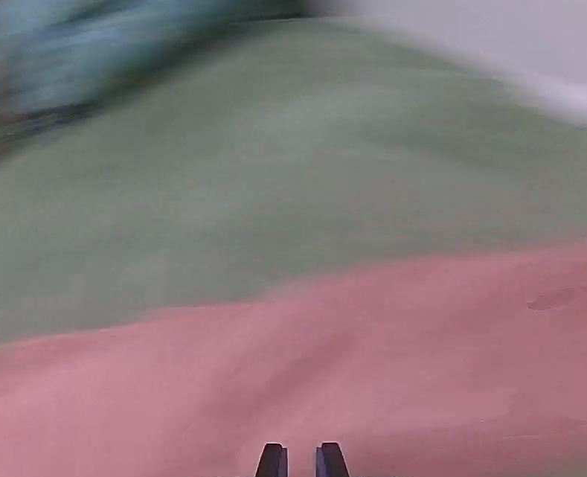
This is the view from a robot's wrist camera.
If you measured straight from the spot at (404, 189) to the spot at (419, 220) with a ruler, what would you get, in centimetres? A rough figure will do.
4 centimetres
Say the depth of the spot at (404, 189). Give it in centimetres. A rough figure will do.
34 centimetres
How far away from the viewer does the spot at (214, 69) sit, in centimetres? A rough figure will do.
68 centimetres
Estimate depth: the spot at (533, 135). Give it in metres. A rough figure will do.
0.34 metres
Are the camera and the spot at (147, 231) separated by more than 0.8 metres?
No
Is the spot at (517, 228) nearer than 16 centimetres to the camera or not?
No
